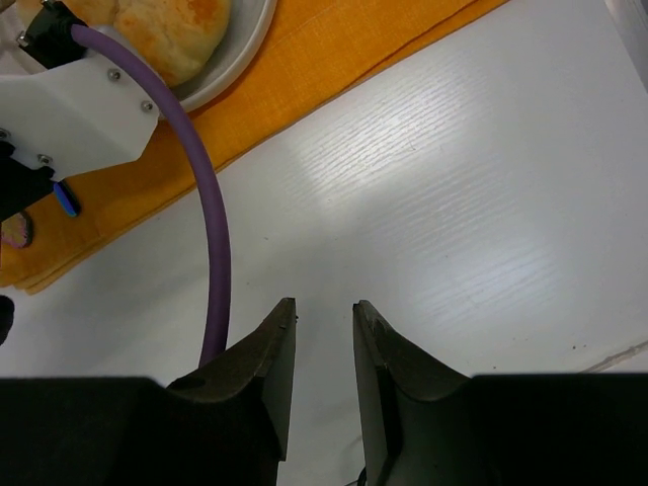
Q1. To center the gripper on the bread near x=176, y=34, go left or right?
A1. To bring the tool in line with the bread near x=176, y=34, nudge it left.

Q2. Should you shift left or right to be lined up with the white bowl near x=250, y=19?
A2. The lateral correction needed for the white bowl near x=250, y=19 is to the left.

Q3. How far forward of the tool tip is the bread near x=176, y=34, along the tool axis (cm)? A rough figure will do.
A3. Projected onto the approach axis, the distance from the fingertips to the bread near x=176, y=34 comes to 15 centimetres.

